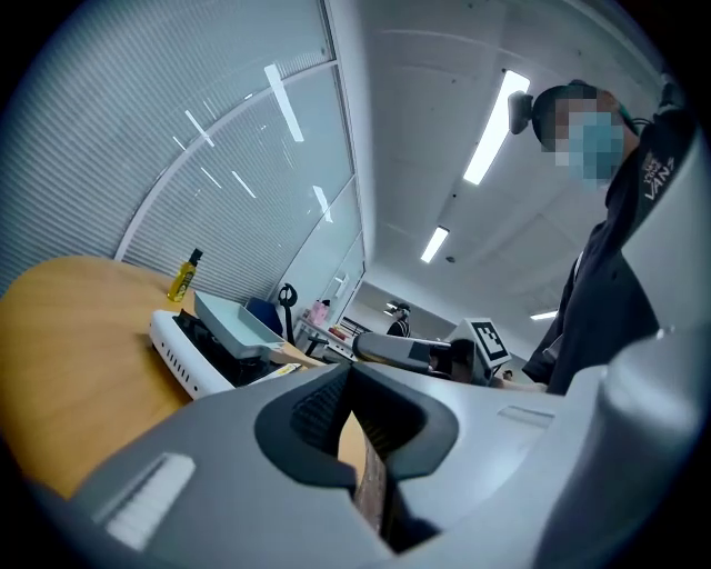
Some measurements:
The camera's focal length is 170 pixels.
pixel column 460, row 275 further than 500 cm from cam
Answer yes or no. no
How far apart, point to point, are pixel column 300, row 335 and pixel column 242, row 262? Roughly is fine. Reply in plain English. It comes to 149 cm.
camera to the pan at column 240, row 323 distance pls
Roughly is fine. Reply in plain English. It's roughly 42 cm from the lens.
